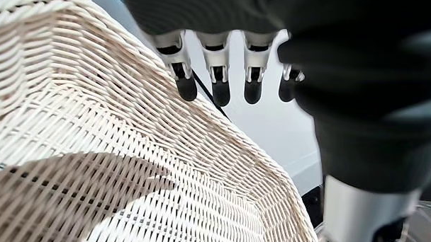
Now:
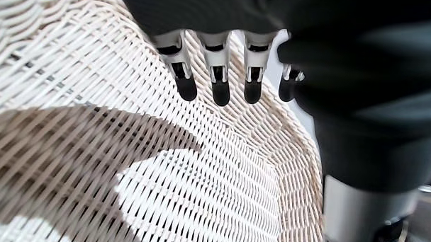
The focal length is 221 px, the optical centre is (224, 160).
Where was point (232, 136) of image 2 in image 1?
[208, 182]
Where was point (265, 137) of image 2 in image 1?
[241, 176]
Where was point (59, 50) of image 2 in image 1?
[20, 138]
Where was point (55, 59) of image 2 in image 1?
[17, 148]
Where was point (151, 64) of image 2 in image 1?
[118, 129]
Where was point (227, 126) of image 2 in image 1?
[202, 173]
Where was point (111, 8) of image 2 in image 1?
[72, 83]
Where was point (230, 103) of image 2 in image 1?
[201, 152]
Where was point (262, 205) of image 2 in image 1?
out of view
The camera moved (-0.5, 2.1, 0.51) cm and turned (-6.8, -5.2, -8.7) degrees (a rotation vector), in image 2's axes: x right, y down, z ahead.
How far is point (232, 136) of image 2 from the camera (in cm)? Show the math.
Match in image 1: (208, 182)
Lens distortion: small
With the camera's turn undone = (208, 182) rotated by (6.8, 5.2, 8.7) degrees = (227, 155)
Shift in y = 155 − 136 = 19 px
Pixels from centre = 155 − 160 = -5 px
Depth = (focal length × move down − pixels from centre × move ahead) ÷ shift = (221 × 2.1 − (-5) × 0.51) ÷ 19 = (464.1 − (-2.55)) ÷ 19 = 466.65 ÷ 19 = 24.6 cm
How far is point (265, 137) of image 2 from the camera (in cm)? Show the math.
Match in image 1: (241, 176)
Lens distortion: small
With the camera's turn undone = (241, 176) rotated by (6.8, 5.2, 8.7) degrees = (261, 154)
Shift in y = 154 − 137 = 17 px
Pixels from centre = 154 − 160 = -6 px
Depth = (focal length × move down − pixels from centre × move ahead) ÷ shift = (221 × 2.1 − (-6) × 0.51) ÷ 17 = (464.1 − (-3.06)) ÷ 17 = 467.16 ÷ 17 = 27.5 cm
